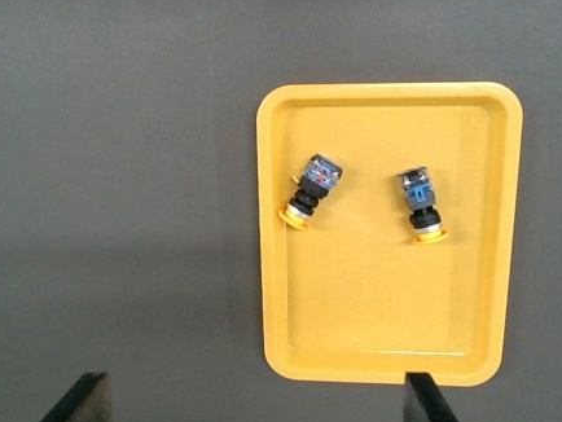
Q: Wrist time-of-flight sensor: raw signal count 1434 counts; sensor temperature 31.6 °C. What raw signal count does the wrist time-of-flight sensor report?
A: 1434 counts
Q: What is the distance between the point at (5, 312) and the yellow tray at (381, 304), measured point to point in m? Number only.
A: 0.479
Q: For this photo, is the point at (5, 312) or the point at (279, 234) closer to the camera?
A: point at (279, 234)
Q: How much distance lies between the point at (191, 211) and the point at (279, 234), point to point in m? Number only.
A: 0.110
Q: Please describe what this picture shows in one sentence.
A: The picture shows a yellow tray on a dark grey surface holding two small switch-like components with black bodies and yellow ends, with the tips of two dark gripper fingers visible at the bottom edge.
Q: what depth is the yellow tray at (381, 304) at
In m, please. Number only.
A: 0.583
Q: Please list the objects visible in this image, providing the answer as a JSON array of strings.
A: ["yellow tray", "push-button switch", "push-button switch", "dark gripper fingers", "grey surface"]
